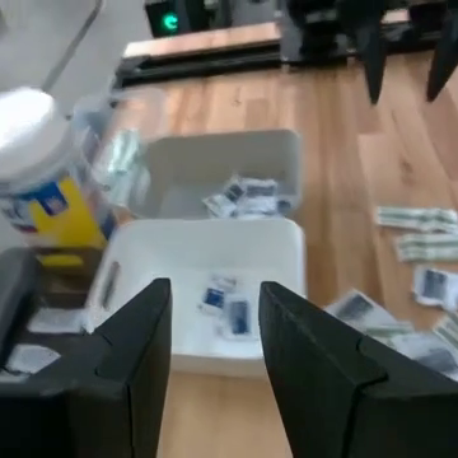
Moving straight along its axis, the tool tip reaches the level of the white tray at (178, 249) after 32.7 cm.
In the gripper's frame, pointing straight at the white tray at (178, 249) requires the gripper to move down.
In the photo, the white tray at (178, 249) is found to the left of the gripper.
